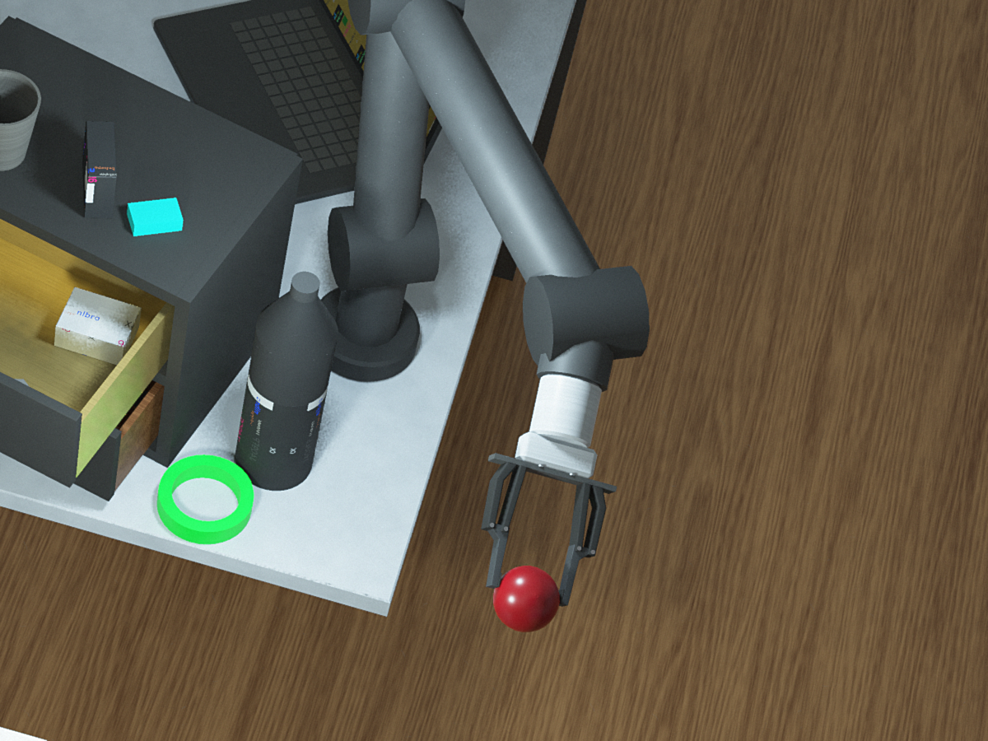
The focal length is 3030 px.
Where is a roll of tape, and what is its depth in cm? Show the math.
Position in the image: (198, 527)
Opposite edges: (158, 493), (252, 505)
Span in the image = √((252 − 158)² + (505 − 493)²) = 95 px
Physical span ≈ 10.4 cm
Distance from the camera = focal length × physical span ÷ span in the image = 3030 × 10.4 ÷ 95 = 331.7 cm
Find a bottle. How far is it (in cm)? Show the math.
Position in the image: (286, 387)
Opposite edges: (248, 374), (327, 387)
Span in the image = √((327 − 248)² + (387 − 374)²) = 80 px
Physical span ≈ 8.7 cm
Distance from the camera = focal length × physical span ÷ span in the image = 3030 × 8.7 ÷ 80 = 329.5 cm
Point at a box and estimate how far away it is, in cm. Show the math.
Position in the image: (97, 326)
Opposite edges: (61, 315), (133, 337)
Span in the image = √((133 − 61)² + (337 − 315)²) = 75 px
Physical span ≈ 8.1 cm
Distance from the camera = focal length × physical span ÷ span in the image = 3030 × 8.1 ÷ 75 = 327.2 cm
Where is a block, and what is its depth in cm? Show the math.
Position in the image: (155, 216)
Opposite edges: (128, 220), (181, 213)
Span in the image = √((181 − 128)² + (220 − 213)²) = 53 px
Physical span ≈ 5.6 cm
Distance from the camera = focal length × physical span ÷ span in the image = 3030 × 5.6 ÷ 53 = 320.2 cm
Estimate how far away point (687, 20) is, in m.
5.03
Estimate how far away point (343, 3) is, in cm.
380.5
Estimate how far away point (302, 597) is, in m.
4.18
